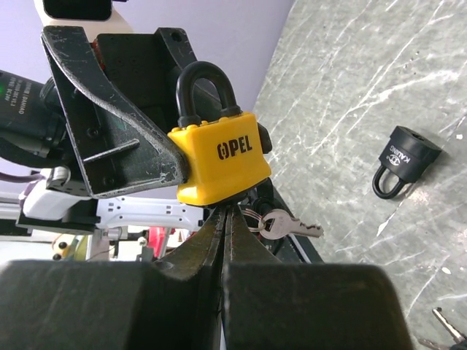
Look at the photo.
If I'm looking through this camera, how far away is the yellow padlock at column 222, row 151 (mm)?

130 mm

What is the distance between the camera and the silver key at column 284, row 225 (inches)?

6.2 in

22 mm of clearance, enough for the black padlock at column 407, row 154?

no

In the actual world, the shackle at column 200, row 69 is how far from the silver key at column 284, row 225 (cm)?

9.2 cm

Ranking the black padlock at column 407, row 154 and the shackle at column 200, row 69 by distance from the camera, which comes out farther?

the black padlock

